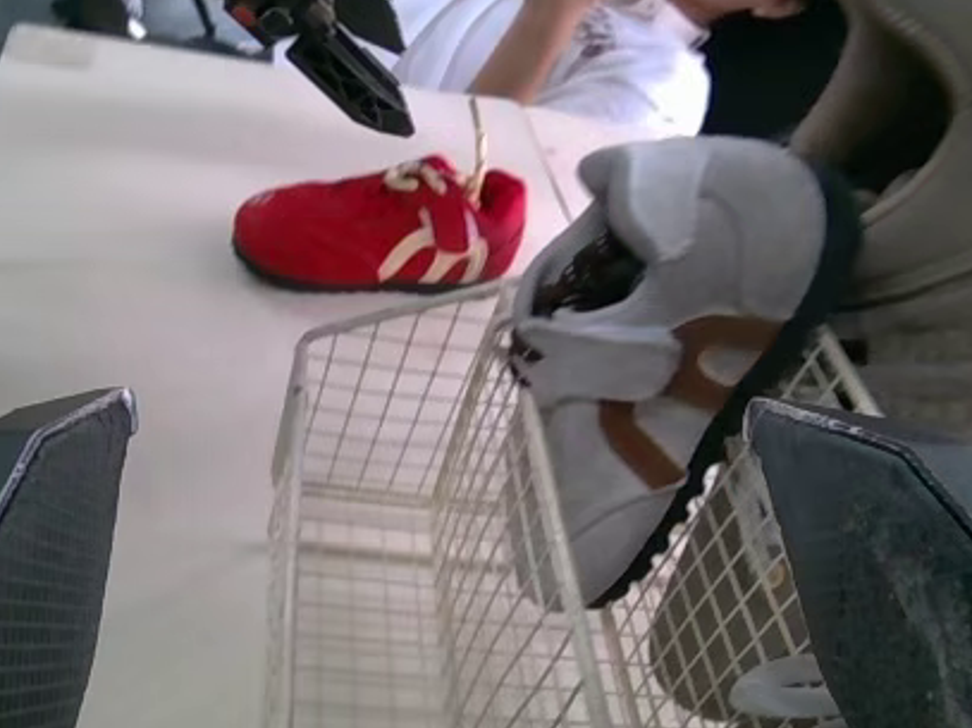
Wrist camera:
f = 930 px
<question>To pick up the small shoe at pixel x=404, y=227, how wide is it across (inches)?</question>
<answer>About 2.5 in.</answer>
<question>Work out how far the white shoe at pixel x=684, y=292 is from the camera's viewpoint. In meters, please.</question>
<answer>About 0.242 m.</answer>
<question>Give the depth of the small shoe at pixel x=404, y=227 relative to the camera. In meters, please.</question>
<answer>About 0.512 m.</answer>
